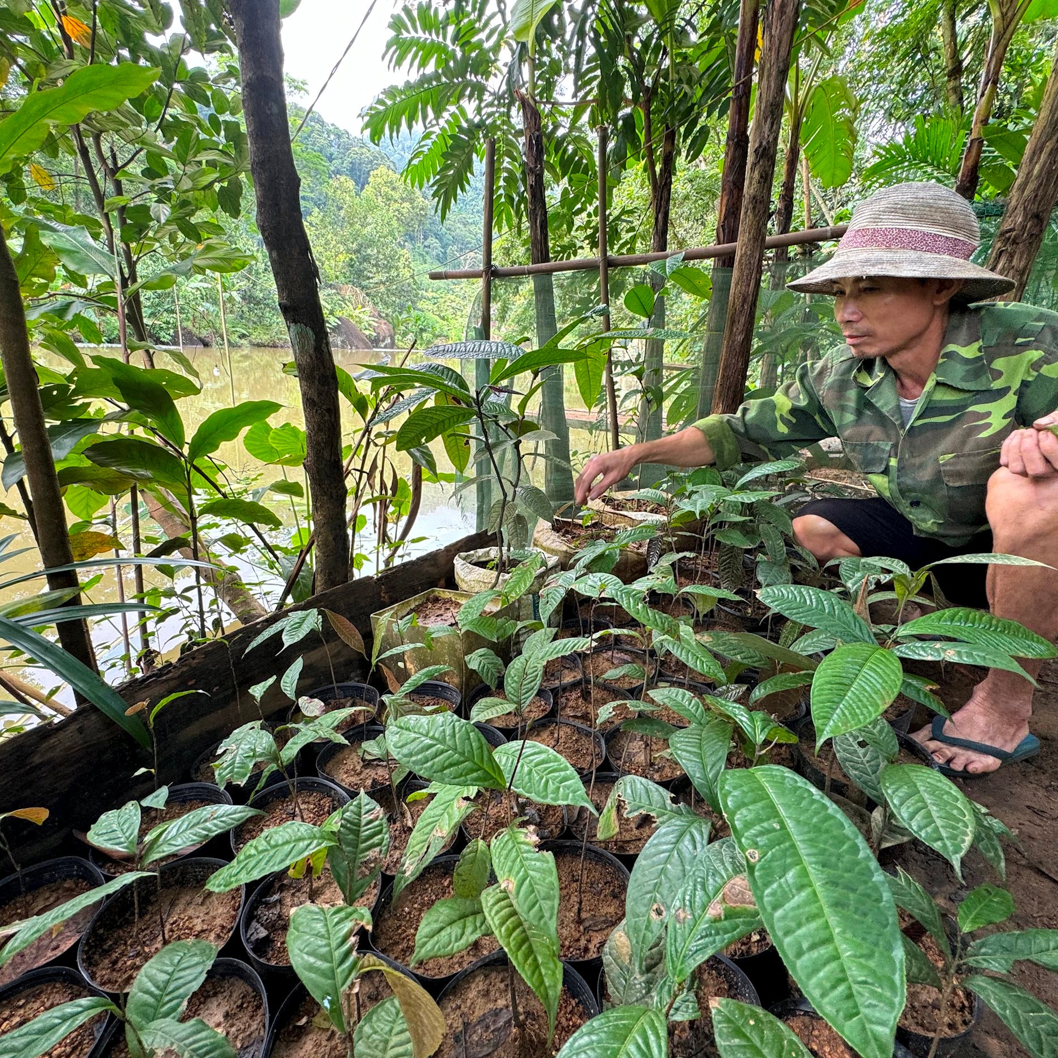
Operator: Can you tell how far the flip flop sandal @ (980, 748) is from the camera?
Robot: 1.25 m
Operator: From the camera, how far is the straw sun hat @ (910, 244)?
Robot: 1.21 m
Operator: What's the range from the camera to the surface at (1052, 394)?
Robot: 1.22 m
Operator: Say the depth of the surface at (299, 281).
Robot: 1.08 m
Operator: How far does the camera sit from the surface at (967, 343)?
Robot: 1.28 m
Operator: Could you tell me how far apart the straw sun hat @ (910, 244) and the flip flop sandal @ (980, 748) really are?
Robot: 0.87 m
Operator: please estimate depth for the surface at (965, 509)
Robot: 1.34 m
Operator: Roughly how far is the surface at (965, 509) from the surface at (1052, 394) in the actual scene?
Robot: 0.24 m
